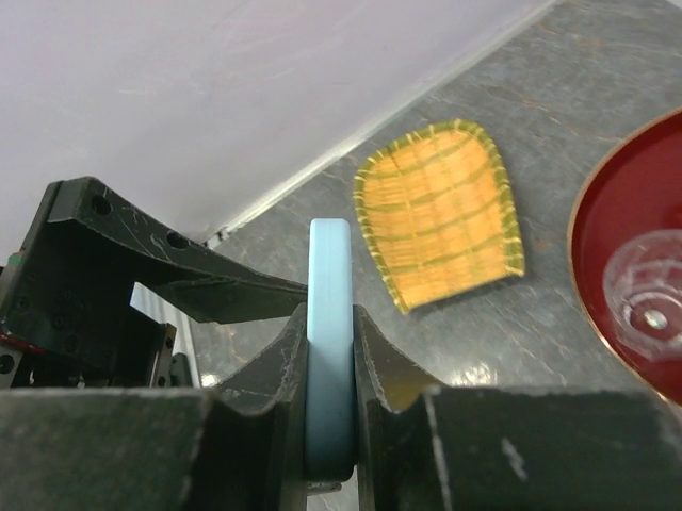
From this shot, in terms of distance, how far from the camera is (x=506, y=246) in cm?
39.9

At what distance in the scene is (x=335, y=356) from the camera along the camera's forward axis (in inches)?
4.10

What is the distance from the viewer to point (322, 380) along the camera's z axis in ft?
0.334

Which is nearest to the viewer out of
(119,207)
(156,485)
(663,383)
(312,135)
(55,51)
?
(156,485)

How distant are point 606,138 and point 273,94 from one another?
0.400 m

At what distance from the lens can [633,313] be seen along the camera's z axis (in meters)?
0.350

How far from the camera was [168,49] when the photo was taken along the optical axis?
470 millimetres

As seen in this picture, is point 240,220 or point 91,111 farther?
point 240,220

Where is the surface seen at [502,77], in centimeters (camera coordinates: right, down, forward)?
(20.3, -22.3, 51.3)

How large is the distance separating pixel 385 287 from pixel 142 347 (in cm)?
31.1

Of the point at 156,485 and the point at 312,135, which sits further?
the point at 312,135

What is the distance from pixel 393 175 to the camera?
20.10 inches

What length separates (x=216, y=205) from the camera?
2.232 ft

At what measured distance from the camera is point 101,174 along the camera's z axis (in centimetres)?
56.2

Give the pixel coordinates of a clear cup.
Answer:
(645, 287)

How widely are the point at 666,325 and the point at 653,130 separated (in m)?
0.183

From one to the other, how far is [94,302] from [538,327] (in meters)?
0.364

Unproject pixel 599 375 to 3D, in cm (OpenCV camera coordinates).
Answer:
(22.1, 10.1, 35.1)

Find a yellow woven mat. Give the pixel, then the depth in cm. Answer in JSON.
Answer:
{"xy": [437, 213], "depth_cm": 47.4}
